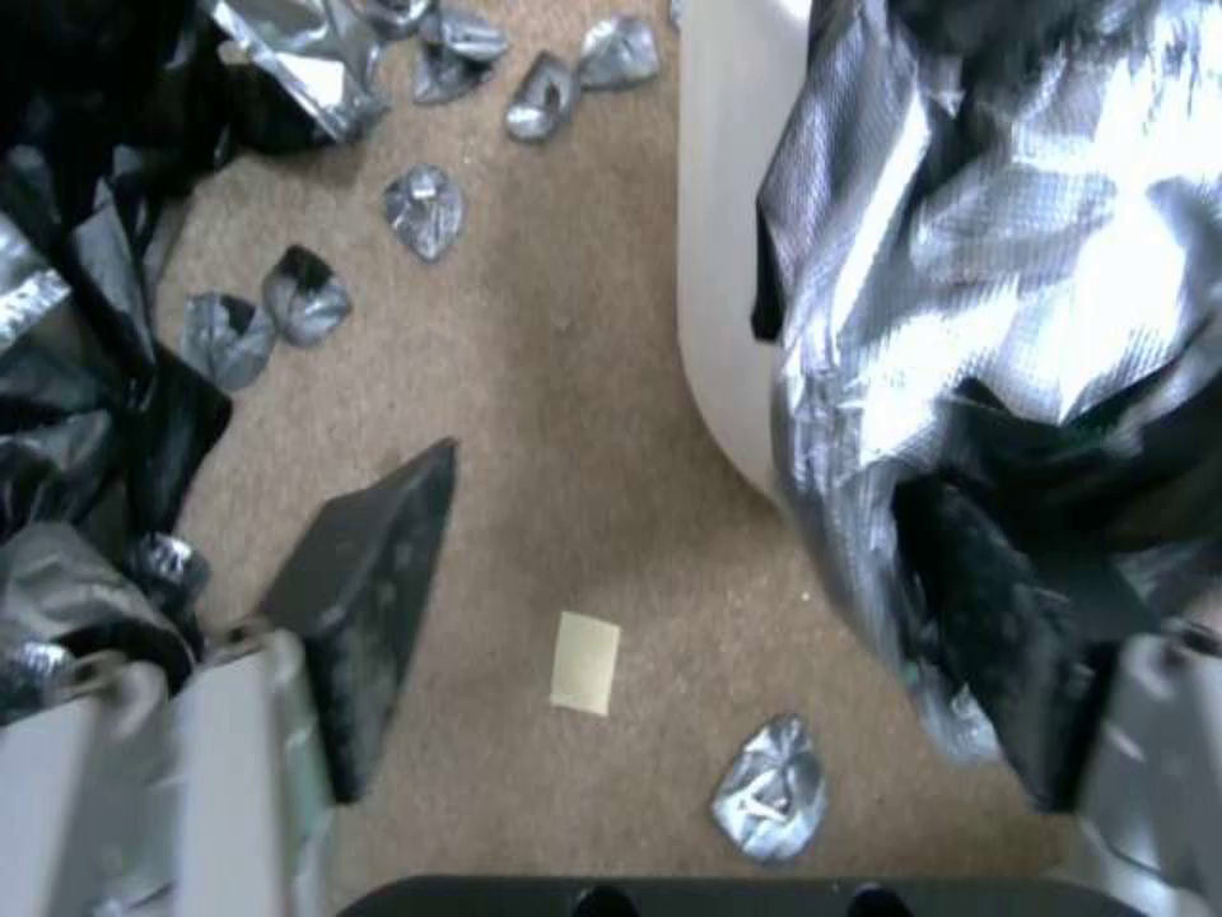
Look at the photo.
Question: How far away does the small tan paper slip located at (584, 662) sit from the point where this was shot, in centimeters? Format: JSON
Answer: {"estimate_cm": 35.5}

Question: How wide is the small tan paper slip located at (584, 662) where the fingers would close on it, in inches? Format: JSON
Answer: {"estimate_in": 1.4}

